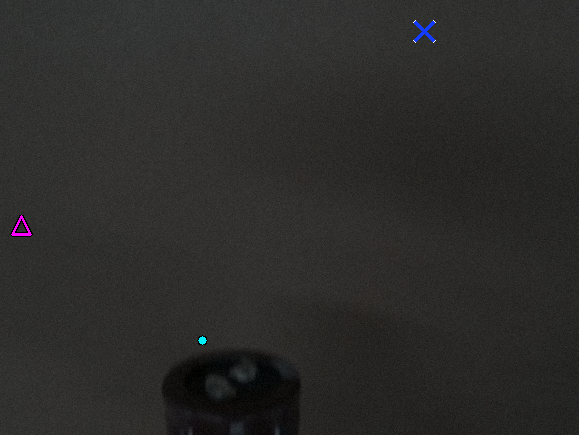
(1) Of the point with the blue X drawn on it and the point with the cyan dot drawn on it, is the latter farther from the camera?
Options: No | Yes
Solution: Yes
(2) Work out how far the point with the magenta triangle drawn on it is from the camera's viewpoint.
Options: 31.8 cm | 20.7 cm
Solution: 20.7 cm
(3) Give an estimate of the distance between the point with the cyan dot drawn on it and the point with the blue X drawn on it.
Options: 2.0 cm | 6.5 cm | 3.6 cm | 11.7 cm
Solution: 11.7 cm
